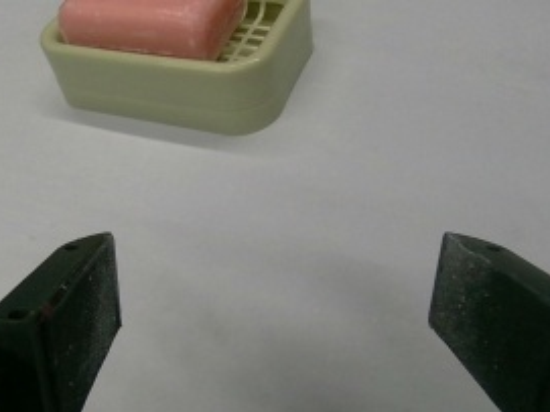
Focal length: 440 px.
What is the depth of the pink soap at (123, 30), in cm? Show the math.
True size: about 8.1 cm
Opposite edges: (59, 30), (232, 30)
Size in the image = 232 - 59 = 173 px
Distance from the camera = focal length * true size / size in the image = 440 * 8.1 / 173 = 20.6 cm
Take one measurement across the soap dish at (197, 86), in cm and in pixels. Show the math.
True size: about 12.5 cm
Opposite edges: (59, 85), (307, 62)
Size in the image = sqrt((307 - 59)^2 + (85 - 62)^2) = 249 px
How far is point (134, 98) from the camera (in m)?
0.208
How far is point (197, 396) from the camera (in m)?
0.139
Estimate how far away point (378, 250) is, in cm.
15.9
